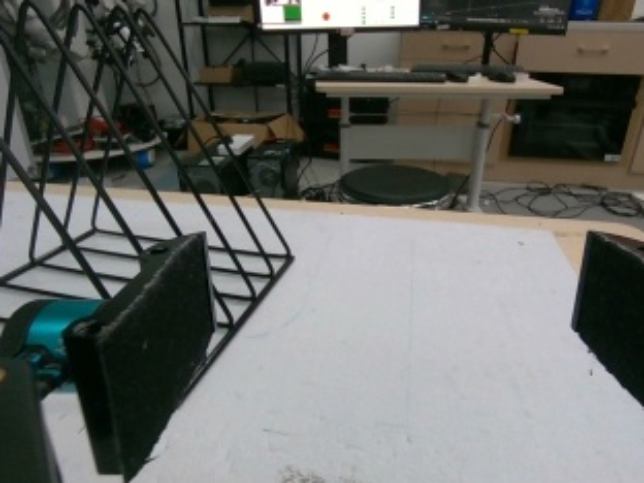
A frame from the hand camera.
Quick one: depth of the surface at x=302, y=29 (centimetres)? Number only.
165.4
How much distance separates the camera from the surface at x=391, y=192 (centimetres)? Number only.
115.4
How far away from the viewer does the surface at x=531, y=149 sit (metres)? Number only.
2.465
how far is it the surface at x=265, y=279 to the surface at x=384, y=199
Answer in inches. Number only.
33.1
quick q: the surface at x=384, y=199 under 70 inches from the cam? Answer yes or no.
Yes.
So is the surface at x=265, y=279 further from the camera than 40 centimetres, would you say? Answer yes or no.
No.
